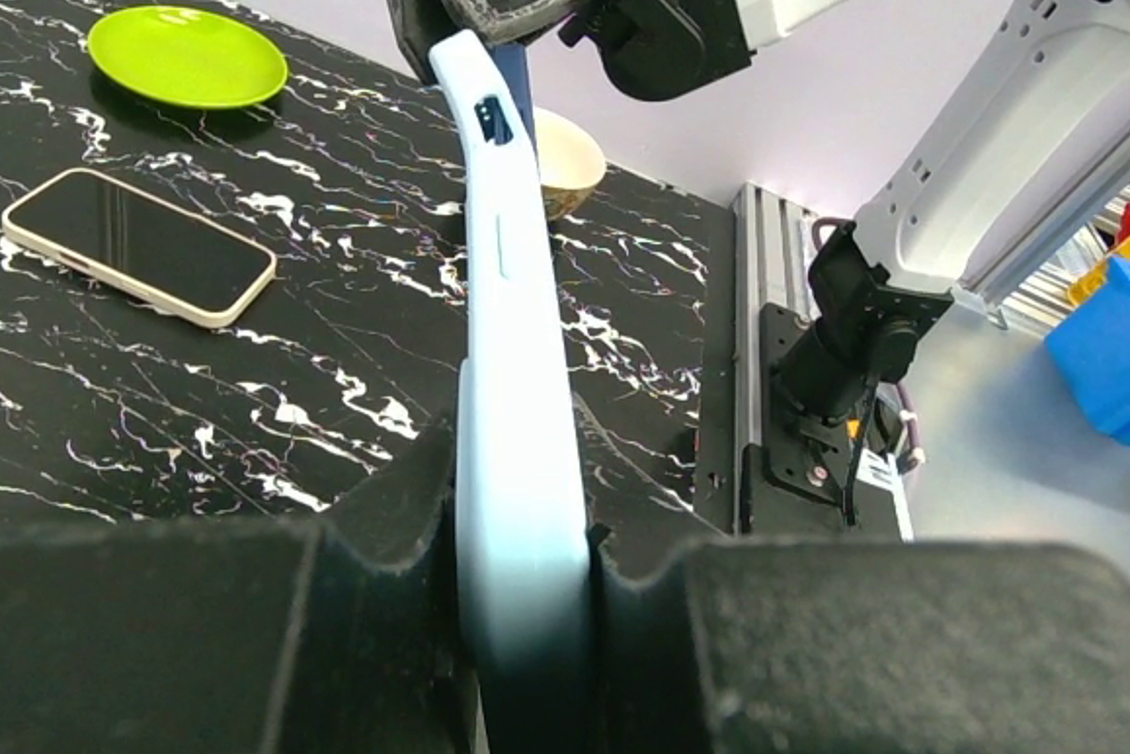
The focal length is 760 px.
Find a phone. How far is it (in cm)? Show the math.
Pixel: (88, 221)
Edge pixels: (29, 195), (255, 296)
Size in pixels = √((255 - 29)² + (296 - 195)²) = 248 px
Actual size ≈ 15.5 cm
Depth = focal length × actual size / size in pixels = 760 × 15.5 / 248 = 47.5 cm
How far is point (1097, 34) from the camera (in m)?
0.368
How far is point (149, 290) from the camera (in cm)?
45.2
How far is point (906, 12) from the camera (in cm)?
71.5
